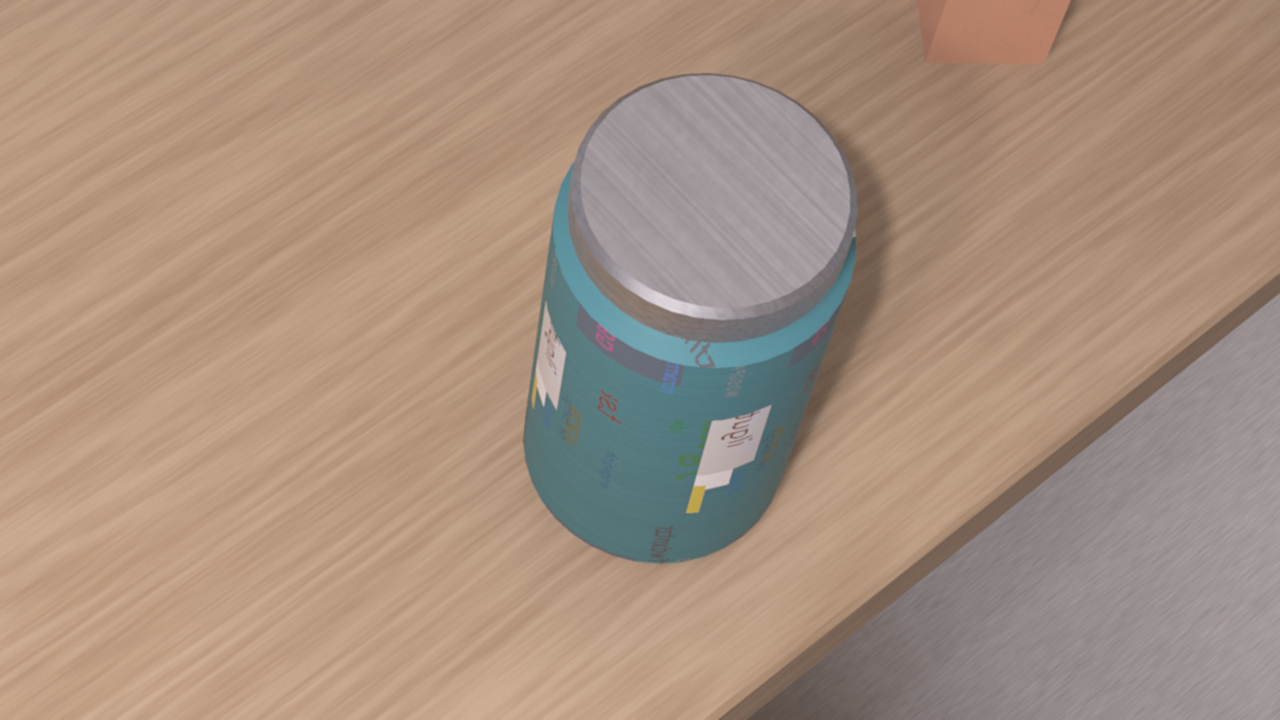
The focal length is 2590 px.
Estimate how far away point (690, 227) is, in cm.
59.5
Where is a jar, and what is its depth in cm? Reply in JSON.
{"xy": [685, 314], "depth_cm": 58.7}
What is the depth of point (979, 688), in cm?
154.4
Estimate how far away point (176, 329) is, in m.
0.73
